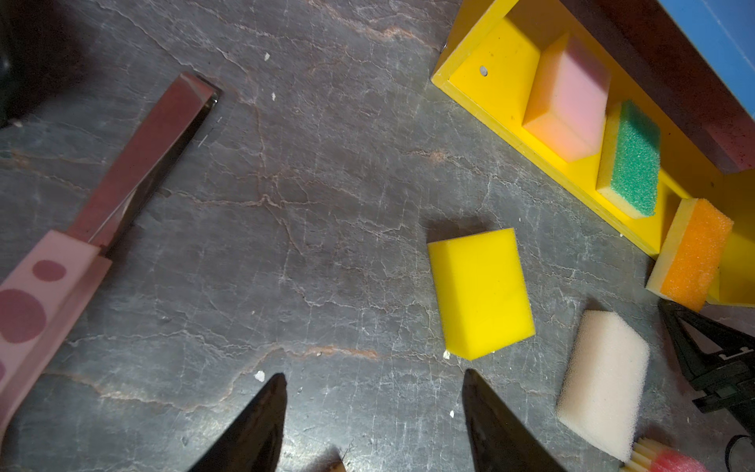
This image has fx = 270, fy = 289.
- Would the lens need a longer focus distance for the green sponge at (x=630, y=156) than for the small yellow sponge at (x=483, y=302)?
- yes
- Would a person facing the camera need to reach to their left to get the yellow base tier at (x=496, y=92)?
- yes
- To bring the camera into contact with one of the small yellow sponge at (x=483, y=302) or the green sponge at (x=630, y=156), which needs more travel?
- the green sponge
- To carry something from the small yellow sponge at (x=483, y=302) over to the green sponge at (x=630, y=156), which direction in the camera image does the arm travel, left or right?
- right
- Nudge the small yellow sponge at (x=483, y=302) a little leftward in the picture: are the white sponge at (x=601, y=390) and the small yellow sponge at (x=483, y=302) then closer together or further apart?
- further apart
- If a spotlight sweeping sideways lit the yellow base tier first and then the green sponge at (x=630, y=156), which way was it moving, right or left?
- right
